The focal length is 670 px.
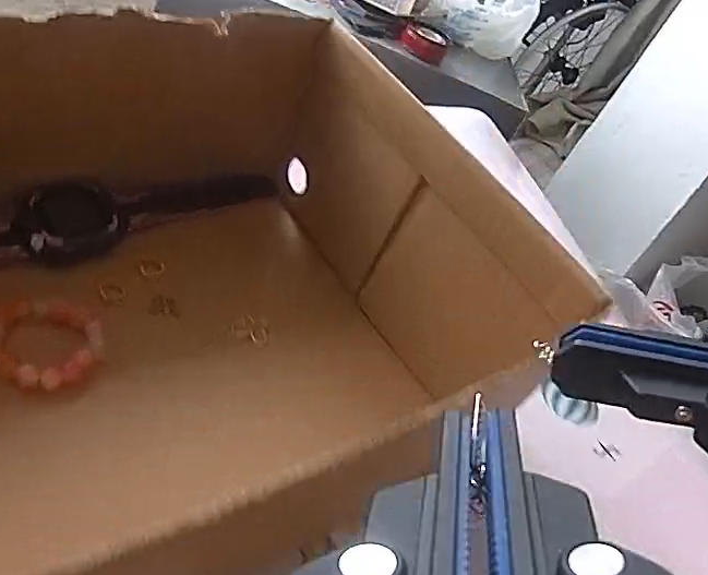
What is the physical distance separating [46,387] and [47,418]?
1.3cm

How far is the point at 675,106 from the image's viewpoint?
115.2 cm

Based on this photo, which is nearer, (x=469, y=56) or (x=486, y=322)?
(x=486, y=322)

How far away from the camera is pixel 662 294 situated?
4.133ft

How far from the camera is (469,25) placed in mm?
962

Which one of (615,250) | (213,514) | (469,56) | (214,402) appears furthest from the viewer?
(615,250)

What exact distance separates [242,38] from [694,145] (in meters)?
1.09

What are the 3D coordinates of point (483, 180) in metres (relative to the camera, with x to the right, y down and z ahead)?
(0.057, -0.047, 0.290)

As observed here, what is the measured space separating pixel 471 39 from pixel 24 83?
84.3 cm

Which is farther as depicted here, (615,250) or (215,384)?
(615,250)

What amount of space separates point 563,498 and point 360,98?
0.904 feet

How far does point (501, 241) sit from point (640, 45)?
4.629ft

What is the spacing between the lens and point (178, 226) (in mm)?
350

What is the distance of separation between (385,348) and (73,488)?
0.590 feet

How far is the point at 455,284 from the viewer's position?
0.32 meters

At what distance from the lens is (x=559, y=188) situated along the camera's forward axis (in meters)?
1.39

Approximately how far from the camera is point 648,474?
364 millimetres

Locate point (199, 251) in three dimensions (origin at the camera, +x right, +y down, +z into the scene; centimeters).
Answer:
(-8.1, -1.8, 34.4)

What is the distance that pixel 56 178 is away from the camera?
30.7 cm

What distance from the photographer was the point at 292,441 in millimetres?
287

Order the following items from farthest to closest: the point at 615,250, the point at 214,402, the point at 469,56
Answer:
the point at 615,250 > the point at 469,56 > the point at 214,402

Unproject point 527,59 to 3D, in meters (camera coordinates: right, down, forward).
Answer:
(0.401, -0.544, 1.495)
